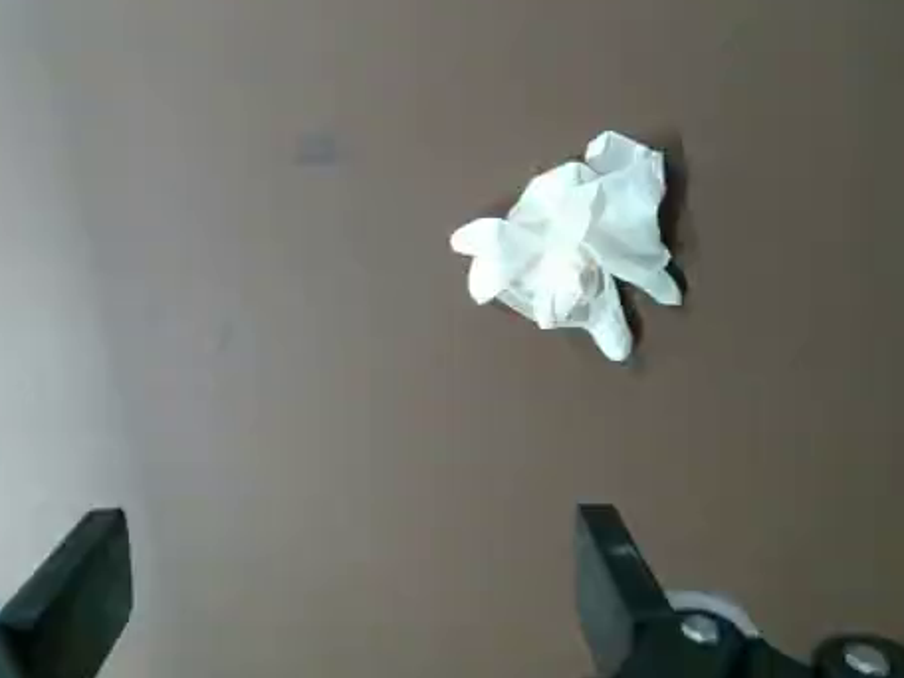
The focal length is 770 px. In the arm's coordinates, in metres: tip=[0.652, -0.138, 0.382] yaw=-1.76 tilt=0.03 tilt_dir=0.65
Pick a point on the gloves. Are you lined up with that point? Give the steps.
Gloves: at (575, 244)
Spot straight below the gripper: (402, 270)
Offset right in the image: about 0.114 m
Offset up in the image: about 0.020 m
Image right, in the arm's axes = (cos(yaw), sin(yaw)) = (cos(-1.76), sin(-1.76)) = (-0.188, -0.982)
Image up, in the arm's axes = (-sin(yaw), cos(yaw)) = (0.982, -0.188)
Move = offset right * image right + offset up * image up = 0.114 * (-0.188, -0.982) + 0.020 * (0.982, -0.188) = (-0.002, -0.116) m
New position = tip + move = (0.652, -0.138) + (-0.002, -0.116) = (0.650, -0.254) m
Distance to move = sqrt((-0.002)^2 + (-0.116)^2) = 0.116 m
Lined up (within 0.02 m)? 0.116 >= 0.02, so no
